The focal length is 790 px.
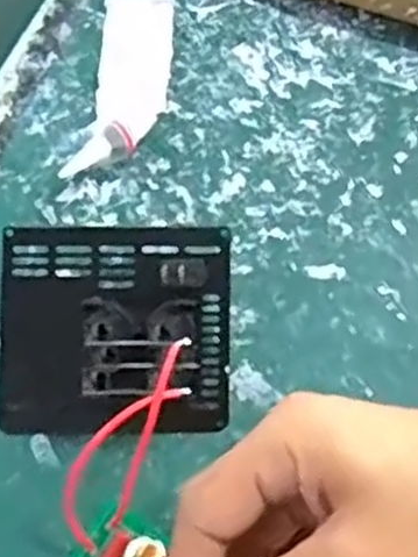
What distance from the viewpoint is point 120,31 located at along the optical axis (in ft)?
1.381

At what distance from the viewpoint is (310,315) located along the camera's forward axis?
0.373 m

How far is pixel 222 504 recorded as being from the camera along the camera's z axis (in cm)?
25.3

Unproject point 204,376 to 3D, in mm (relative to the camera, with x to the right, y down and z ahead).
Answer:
(-1, 42, 358)

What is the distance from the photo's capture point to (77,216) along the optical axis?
395 mm

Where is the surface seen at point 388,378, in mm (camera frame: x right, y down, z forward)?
(81, 45, 361)

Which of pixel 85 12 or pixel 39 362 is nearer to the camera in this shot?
pixel 39 362

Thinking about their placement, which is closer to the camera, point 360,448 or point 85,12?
point 360,448

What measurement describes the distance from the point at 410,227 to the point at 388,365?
69mm

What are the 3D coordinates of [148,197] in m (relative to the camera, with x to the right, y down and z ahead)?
(-0.030, -0.041, 0.396)

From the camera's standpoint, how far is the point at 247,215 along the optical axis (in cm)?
39.0

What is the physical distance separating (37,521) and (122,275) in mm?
106

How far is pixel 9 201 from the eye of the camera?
40.0cm

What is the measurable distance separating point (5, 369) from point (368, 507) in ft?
0.623

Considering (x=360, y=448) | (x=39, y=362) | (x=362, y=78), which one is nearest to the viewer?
(x=360, y=448)

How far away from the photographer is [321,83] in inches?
16.17

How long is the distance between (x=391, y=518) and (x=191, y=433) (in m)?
0.142

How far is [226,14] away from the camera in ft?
1.409

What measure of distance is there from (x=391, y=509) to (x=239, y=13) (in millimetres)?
293

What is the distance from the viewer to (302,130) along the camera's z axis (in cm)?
40.3

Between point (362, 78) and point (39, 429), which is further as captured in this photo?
point (362, 78)

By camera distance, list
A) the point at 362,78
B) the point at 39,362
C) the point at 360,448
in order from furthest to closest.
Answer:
1. the point at 362,78
2. the point at 39,362
3. the point at 360,448
